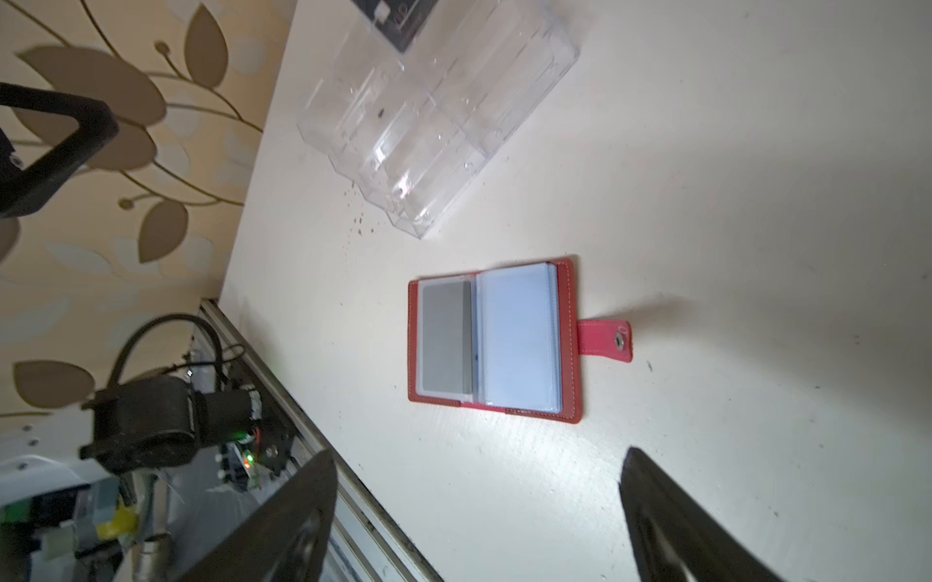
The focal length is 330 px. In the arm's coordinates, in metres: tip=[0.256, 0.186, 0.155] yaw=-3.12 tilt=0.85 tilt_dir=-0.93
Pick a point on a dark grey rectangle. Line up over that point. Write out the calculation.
Dark grey rectangle: pixel (447, 339)
Where the gripper would land: (595, 408)
Gap right in the image ≈ -0.115 m
Gap up in the image ≈ 0.042 m
Image right, in the arm's axes = (cos(yaw), sin(yaw)) = (cos(-3.12), sin(-3.12)) = (-1.000, -0.022)
Image up, in the arm's axes = (-sin(yaw), cos(yaw)) = (0.022, -1.000)
Move = gap right × image right + gap up × image up = -0.115 × (-1.000, -0.022) + 0.042 × (0.022, -1.000) = (0.116, -0.039) m
Target = tip + move = (0.256, 0.186) + (0.116, -0.039) = (0.372, 0.147) m
Distance to move = √(0.116² + (-0.039)²) = 0.122 m
Lined up to begin with (within 0.02 m)? 0.122 ≥ 0.02, so no
